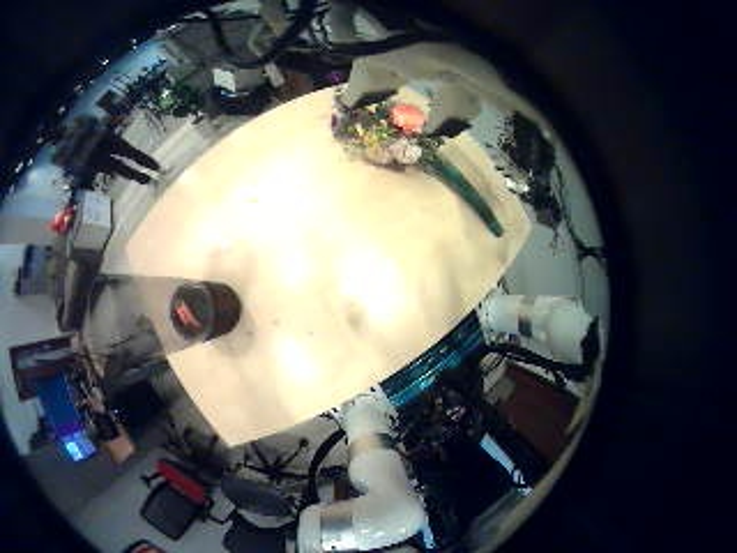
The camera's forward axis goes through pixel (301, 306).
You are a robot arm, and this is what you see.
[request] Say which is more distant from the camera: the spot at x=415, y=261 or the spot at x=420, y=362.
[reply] It's the spot at x=420, y=362.
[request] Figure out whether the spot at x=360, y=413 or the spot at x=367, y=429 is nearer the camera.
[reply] Going with the spot at x=367, y=429.
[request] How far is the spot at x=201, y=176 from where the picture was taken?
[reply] Its depth is about 0.360 metres.
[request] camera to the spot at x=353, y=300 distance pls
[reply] Depth: 0.326 metres.
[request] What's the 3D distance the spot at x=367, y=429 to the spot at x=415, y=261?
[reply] Around 0.346 metres.
